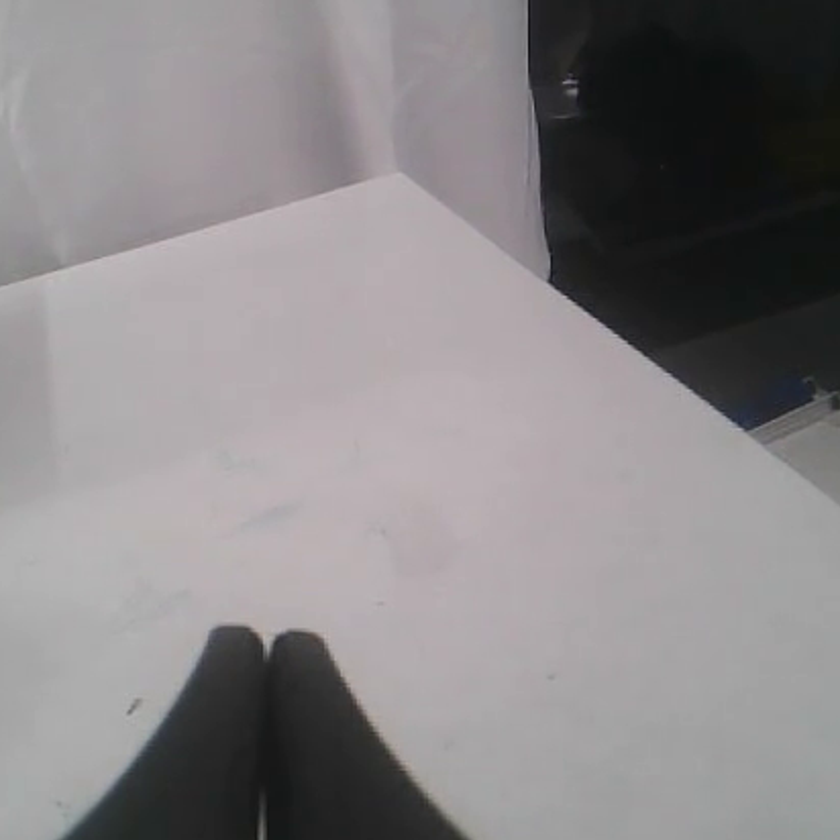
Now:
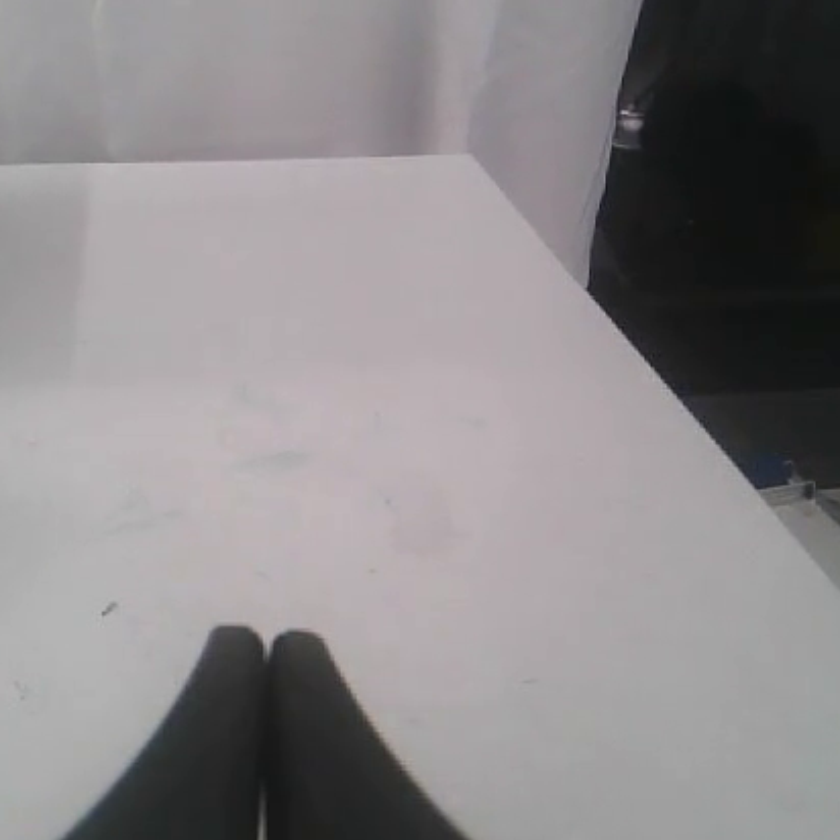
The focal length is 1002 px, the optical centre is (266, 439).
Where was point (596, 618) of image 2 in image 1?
[607, 596]
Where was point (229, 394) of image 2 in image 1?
[211, 464]
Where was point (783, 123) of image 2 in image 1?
[712, 55]
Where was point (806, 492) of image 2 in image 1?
[834, 404]
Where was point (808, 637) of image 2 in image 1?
[820, 562]
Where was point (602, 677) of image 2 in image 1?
[624, 654]
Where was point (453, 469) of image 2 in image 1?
[440, 483]
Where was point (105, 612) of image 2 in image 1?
[130, 711]
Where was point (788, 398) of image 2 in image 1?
[793, 317]
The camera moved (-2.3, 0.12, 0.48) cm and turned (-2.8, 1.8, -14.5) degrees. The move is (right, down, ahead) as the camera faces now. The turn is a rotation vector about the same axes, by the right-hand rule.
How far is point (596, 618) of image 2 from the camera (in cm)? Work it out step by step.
In image 1: (607, 596)
Lens distortion: small
Corrected for the turn = (607, 596) rotated by (2.8, -1.8, 14.5) degrees = (527, 620)
Parallax in x = 527 - 596 = -69 px
Pixels from centre = 527 - 266 = 261 px
Depth = (focal length · move right - pixels from centre · move ahead) / parallax = (1002 · (-2.3) - 261 · 0.48) / (-69) = (-2304.6 - 125.28) / (-69) = -2429.88 / (-69) = 35.2 cm
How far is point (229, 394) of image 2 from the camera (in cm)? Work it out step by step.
In image 1: (211, 464)
Lens distortion: small
Corrected for the turn = (211, 464) rotated by (2.8, -1.8, 14.5) degrees = (181, 397)
Parallax in x = 181 - 229 = -48 px
Pixels from centre = 181 - 266 = -85 px
Depth = (focal length · move right - pixels from centre · move ahead) / parallax = (1002 · (-2.3) - (-85) · 0.48) / (-48) = (-2304.6 - (-40.8)) / (-48) = -2263.8 / (-48) = 47.2 cm
